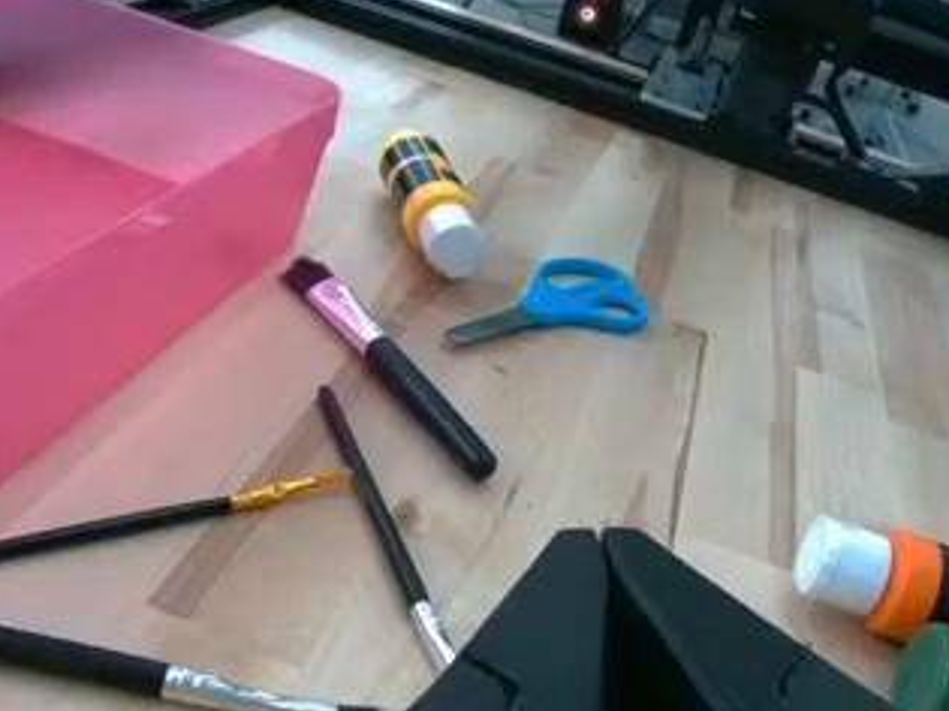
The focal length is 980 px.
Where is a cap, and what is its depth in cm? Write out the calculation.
Pixel: (842, 570)
Edges: (798, 550), (887, 580)
Size in the image = sqrt((887 - 798)**2 + (580 - 550)**2) = 94 px
Actual size ~ 2.8 cm
Distance = focal length * actual size / size in the image = 980 * 2.8 / 94 = 29.2 cm
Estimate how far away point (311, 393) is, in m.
0.34
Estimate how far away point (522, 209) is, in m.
0.53
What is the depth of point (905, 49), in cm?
105.3
